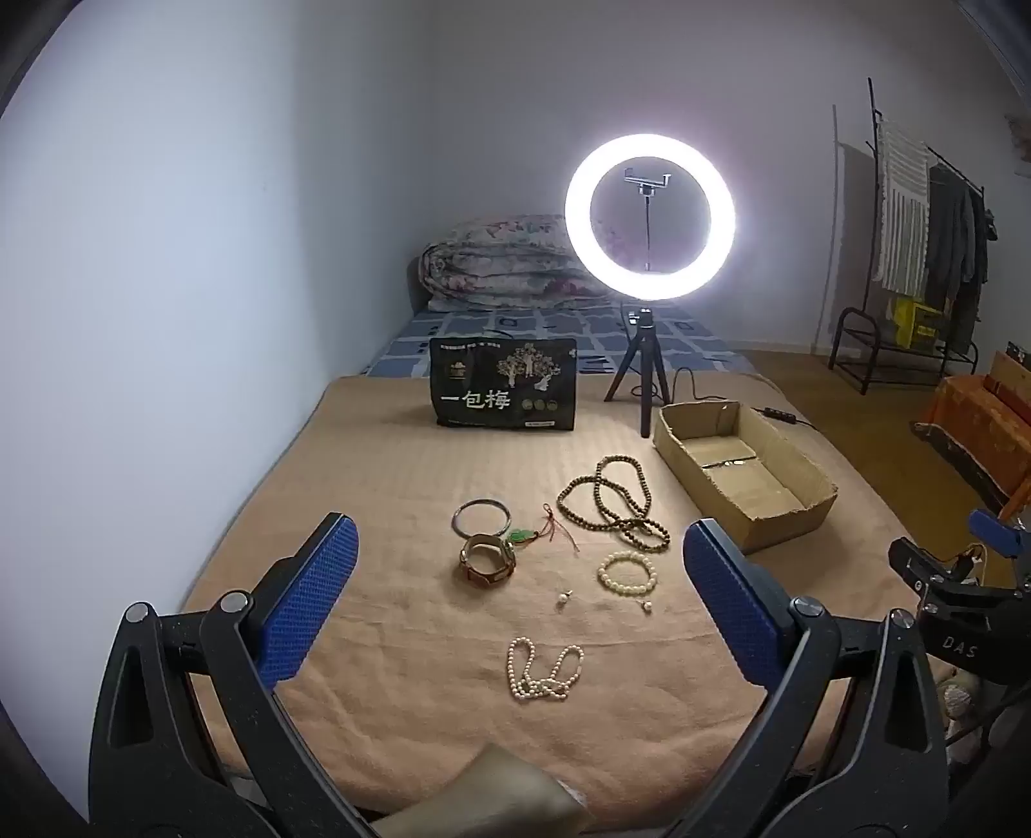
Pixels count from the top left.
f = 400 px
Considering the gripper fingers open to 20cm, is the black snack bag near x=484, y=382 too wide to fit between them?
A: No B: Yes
A

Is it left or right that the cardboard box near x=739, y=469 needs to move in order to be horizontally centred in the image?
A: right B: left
B

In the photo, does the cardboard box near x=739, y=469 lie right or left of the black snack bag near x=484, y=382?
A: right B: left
A

